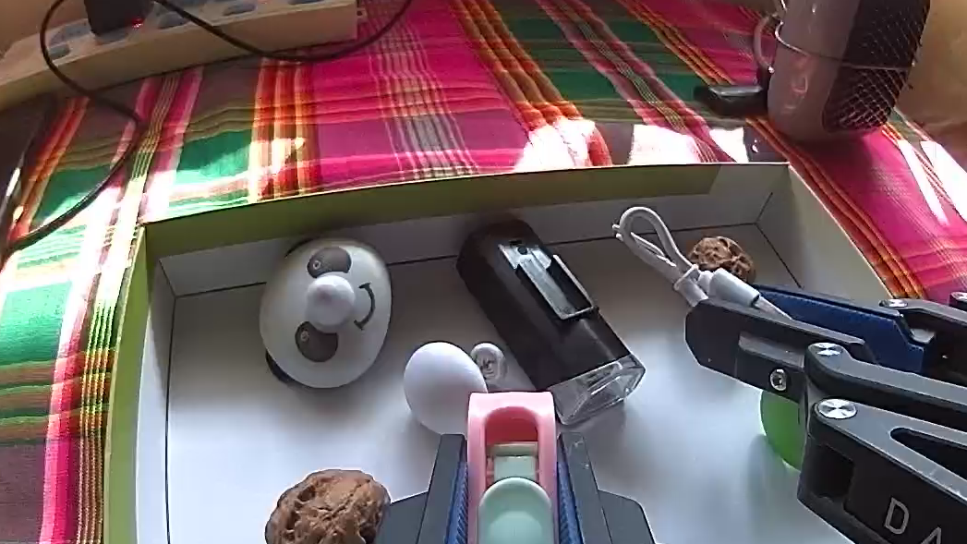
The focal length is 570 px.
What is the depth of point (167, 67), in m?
0.269
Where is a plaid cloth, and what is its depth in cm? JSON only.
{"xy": [562, 85], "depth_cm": 29.7}
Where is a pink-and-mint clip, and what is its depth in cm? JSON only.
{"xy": [511, 427], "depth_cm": 11.5}
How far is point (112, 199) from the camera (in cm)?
20.0
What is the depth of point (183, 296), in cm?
17.0
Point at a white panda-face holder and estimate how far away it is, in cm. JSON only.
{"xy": [326, 301], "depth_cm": 14.9}
